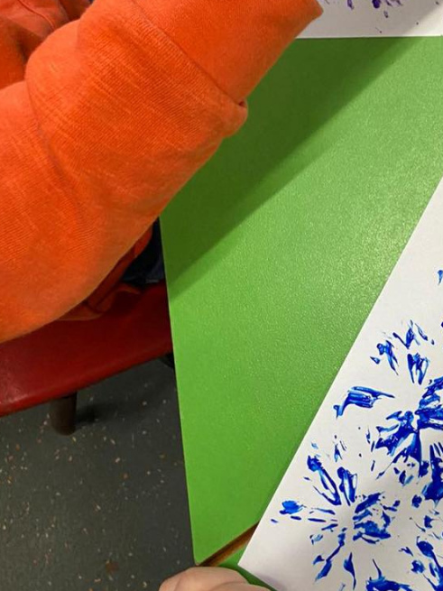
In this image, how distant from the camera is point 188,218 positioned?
50 cm

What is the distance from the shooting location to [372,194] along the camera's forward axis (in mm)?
472

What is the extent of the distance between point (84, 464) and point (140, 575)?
152 mm

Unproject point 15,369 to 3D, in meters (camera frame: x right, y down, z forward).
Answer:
(-0.16, 0.06, 0.63)

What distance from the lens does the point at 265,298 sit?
492mm

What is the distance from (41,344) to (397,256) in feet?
0.99

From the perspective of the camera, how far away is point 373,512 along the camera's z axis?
19.3 inches

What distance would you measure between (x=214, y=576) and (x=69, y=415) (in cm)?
49

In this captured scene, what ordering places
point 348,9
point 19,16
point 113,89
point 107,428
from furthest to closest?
point 107,428
point 19,16
point 348,9
point 113,89

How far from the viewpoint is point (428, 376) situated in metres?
0.47

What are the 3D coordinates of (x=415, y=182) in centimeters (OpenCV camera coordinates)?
(12, -7, 47)

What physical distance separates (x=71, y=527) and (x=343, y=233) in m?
0.71

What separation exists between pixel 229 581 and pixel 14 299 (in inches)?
8.6

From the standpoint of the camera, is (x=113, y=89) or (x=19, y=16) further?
(x=19, y=16)

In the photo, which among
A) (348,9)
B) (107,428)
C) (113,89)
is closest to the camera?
(113,89)

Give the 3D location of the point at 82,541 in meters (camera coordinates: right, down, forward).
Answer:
(-0.17, 0.31, 1.04)

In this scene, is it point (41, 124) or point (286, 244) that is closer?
point (41, 124)

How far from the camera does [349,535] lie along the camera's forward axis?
1.63 ft

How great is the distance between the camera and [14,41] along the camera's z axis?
1.86 ft

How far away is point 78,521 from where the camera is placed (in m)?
1.04

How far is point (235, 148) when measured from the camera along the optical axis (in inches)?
19.4

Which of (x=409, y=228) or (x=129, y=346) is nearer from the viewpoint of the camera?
(x=409, y=228)

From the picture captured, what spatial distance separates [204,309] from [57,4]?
0.92 ft
